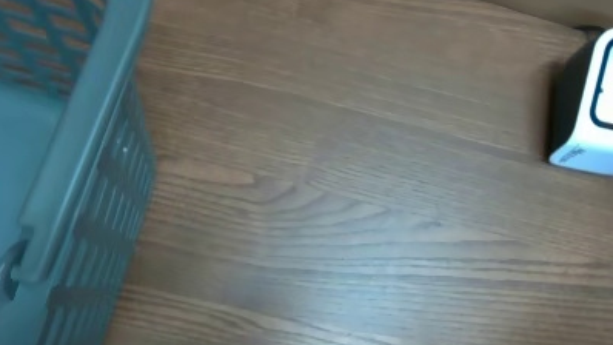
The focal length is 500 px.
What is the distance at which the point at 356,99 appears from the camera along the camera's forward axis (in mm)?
506

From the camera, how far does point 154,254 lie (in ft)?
1.48

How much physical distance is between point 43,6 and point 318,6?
28.3 centimetres

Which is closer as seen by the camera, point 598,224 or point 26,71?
point 26,71

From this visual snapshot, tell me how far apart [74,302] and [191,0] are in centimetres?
33.2

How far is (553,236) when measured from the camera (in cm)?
48.7

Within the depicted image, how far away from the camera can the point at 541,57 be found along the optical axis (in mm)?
536

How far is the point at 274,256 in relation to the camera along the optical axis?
460 mm

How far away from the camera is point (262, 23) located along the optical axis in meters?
0.52

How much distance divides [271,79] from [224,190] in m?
0.12

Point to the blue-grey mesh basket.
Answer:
(80, 197)

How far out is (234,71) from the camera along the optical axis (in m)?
0.50

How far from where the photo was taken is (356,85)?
51.0 centimetres

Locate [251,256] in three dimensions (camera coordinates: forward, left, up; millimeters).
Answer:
(458, 49, -77)

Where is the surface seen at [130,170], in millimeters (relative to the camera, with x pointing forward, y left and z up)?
(340, 115, 1)

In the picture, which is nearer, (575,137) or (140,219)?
(140,219)

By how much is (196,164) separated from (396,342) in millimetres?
249
